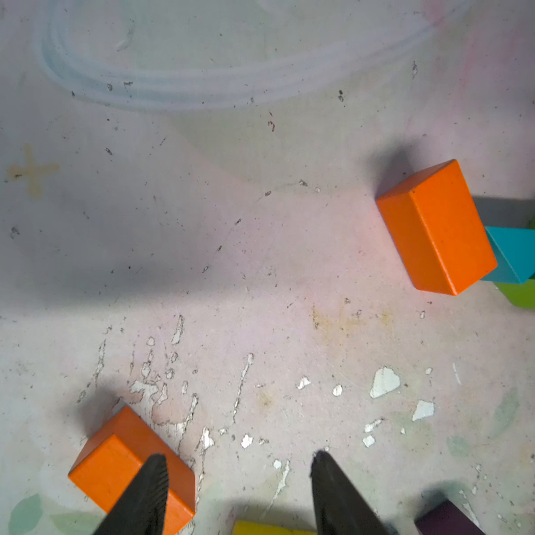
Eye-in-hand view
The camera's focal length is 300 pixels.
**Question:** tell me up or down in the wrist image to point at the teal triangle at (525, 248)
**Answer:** Up

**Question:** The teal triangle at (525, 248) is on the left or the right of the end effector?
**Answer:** Right

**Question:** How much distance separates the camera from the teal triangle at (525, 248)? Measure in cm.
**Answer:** 16.2 centimetres

